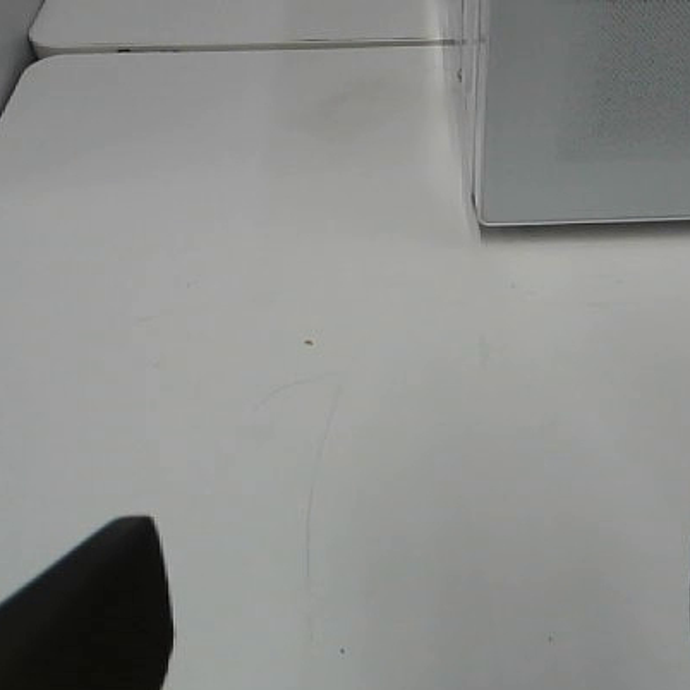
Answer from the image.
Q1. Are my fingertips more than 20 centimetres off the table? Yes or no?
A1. Yes.

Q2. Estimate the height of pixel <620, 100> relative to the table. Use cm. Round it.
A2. 10 centimetres.

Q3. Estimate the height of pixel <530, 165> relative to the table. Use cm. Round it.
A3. 6 centimetres.

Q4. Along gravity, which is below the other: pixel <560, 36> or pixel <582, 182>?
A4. Pixel <582, 182>.

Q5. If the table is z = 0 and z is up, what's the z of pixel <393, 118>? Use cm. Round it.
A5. 0 centimetres.

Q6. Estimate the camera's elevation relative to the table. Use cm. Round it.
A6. 36 centimetres.

